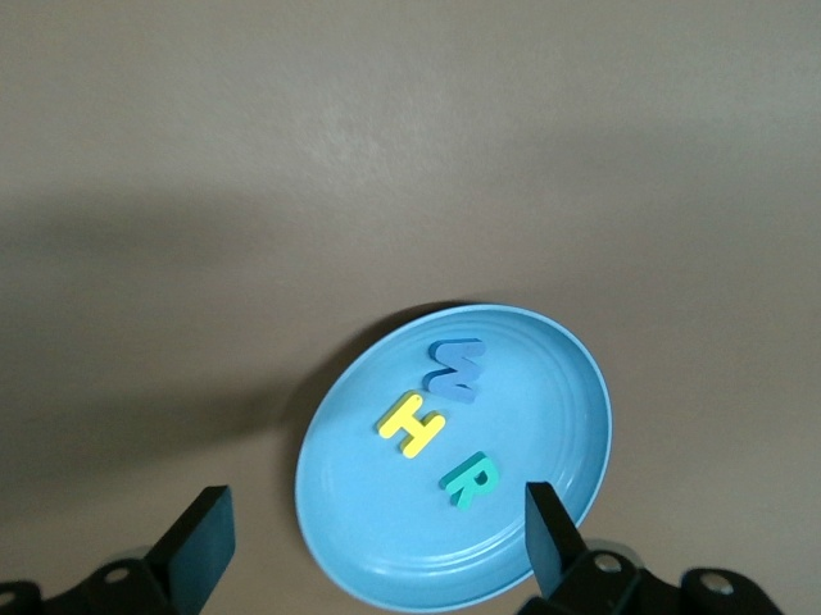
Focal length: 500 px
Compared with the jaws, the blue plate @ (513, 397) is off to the right.
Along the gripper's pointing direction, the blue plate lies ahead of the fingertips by 14.7 cm.
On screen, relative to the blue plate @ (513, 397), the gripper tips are lower.
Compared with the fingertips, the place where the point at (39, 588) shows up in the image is lower.
